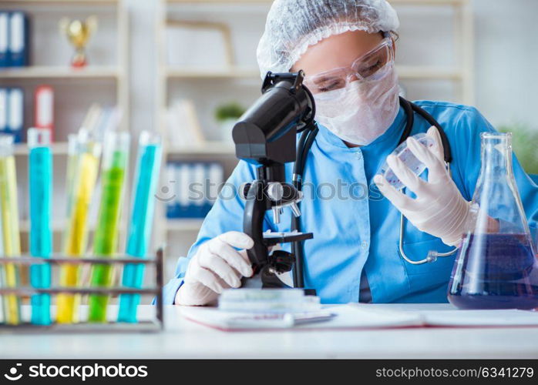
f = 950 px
### The blue test tube seen at (40, 219) and the stethoscope seen at (405, 135): which one is nearer to the camera?
blue test tube

### In this image, is the white latex glove seen at (429, 194) narrower than 0.5 ft?
Yes.

### In this picture, how far from the camera is the microscope seen at (270, 159)? Answer in feet. Roughly is fine. Leave out the unit.
4

